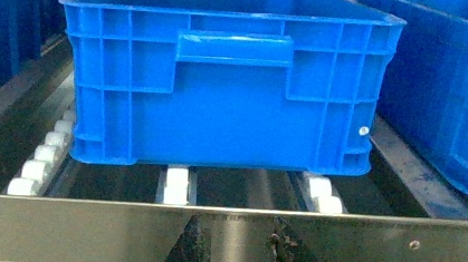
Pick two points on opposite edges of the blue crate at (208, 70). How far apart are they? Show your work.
Actual size ≈ 28.8 cm
Endpoints: (75, 64), (381, 78)
Size in pixels = √((381 - 75)² + (78 - 64)²) = 306 px
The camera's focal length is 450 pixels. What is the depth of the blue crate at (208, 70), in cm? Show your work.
Depth = focal length · actual size / size in pixels = 450 · 28.8 / 306 = 42.4 cm
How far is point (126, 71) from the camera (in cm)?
42.0
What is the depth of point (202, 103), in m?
0.44
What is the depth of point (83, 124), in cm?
44.5
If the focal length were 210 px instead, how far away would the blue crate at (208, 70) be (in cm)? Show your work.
Depth = focal length · actual size / size in pixels = 210 · 28.8 / 306 = 19.8 cm
